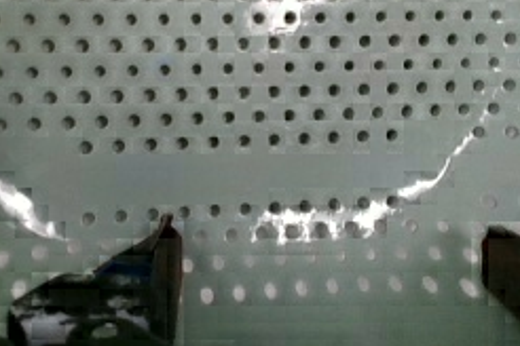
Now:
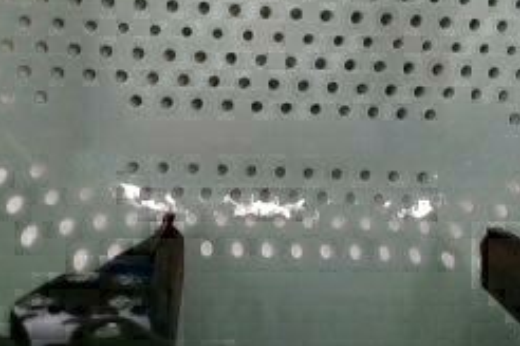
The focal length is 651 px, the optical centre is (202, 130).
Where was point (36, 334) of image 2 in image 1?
on the gripper
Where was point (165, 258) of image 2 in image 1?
on the gripper
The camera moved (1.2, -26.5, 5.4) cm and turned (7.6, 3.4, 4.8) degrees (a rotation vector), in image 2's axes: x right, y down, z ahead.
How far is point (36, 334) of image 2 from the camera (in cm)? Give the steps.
Match in image 1: it moves with the camera, so can't triangulate
Depth by eye ≈ 10.7 cm
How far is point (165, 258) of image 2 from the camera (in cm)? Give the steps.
Match in image 1: it moves with the camera, so can't triangulate
Depth by eye ≈ 13.7 cm
